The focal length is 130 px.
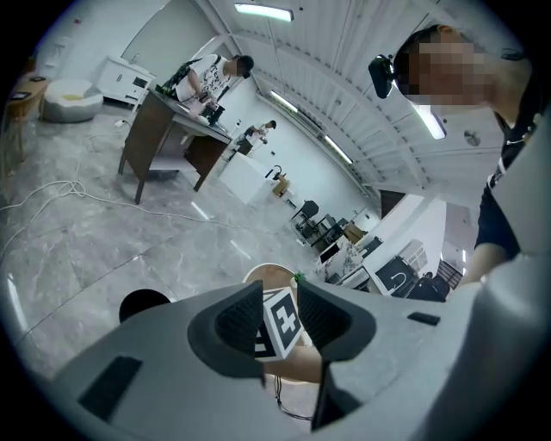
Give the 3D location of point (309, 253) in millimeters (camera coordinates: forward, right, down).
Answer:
(2586, 664, 716)

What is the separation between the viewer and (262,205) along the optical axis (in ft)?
8.772

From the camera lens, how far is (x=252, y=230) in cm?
169.6

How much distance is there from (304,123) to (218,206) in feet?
13.966

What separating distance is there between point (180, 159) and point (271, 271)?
4.842 ft

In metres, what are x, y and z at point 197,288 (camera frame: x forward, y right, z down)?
(0.679, -0.495, 0.431)

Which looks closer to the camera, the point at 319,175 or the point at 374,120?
the point at 374,120

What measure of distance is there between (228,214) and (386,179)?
13.921 feet

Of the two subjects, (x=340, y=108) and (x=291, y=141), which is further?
(x=291, y=141)

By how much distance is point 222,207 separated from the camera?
5.105 ft

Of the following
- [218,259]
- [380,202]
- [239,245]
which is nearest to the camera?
[218,259]

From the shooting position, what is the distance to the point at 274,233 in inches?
82.37

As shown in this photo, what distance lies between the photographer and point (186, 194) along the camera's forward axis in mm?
1203

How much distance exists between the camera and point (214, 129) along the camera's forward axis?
0.860 metres

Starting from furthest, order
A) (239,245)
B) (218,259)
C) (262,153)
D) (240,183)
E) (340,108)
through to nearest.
(262,153) > (340,108) > (240,183) > (239,245) > (218,259)

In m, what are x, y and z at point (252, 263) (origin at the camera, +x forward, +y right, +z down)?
(1.222, -0.240, 0.442)

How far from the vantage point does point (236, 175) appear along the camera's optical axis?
6.667 feet

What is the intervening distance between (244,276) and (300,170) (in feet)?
13.844

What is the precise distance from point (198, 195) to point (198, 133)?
0.693 metres

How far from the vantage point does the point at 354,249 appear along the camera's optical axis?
192.1 centimetres

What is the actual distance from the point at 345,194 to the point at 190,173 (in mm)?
4638

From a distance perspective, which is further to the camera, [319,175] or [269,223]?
[319,175]

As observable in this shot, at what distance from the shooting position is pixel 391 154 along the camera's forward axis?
216.0 centimetres
